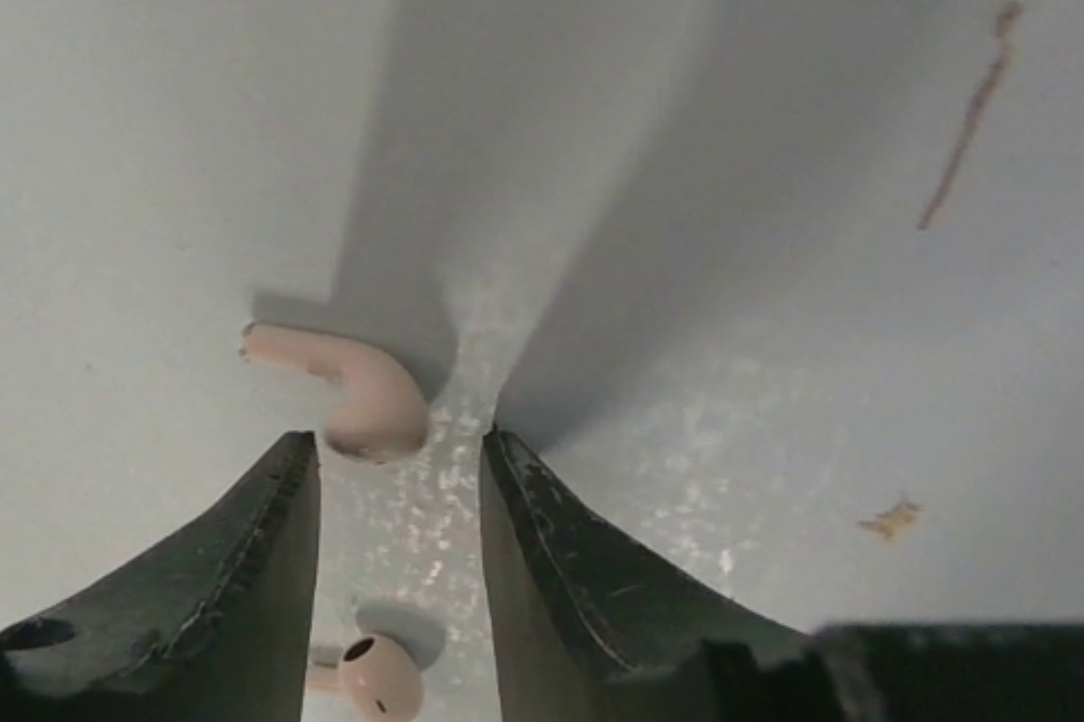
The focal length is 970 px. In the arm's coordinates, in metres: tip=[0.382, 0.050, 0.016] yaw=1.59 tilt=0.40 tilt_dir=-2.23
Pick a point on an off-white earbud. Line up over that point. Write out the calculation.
Off-white earbud: pixel (371, 676)
Where the gripper would land: (401, 444)
Offset right in the image ~ -0.006 m
Offset up in the image ~ -0.064 m
Image right, in the arm's axes = (cos(yaw), sin(yaw)) = (cos(1.59), sin(1.59)) = (-0.019, 1.000)
Image up, in the arm's axes = (-sin(yaw), cos(yaw)) = (-1.000, -0.019)
Move = offset right * image right + offset up * image up = -0.006 * (-0.019, 1.000) + (-0.064) * (-1.000, -0.019) = (0.064, -0.005) m
New position = tip + move = (0.382, 0.050) + (0.064, -0.005) = (0.446, 0.045) m
Distance to move = sqrt(0.064**2 + (-0.005)**2) = 0.064 m
Lined up before moving (within 0.02 m)? 0.064 >= 0.02, so no
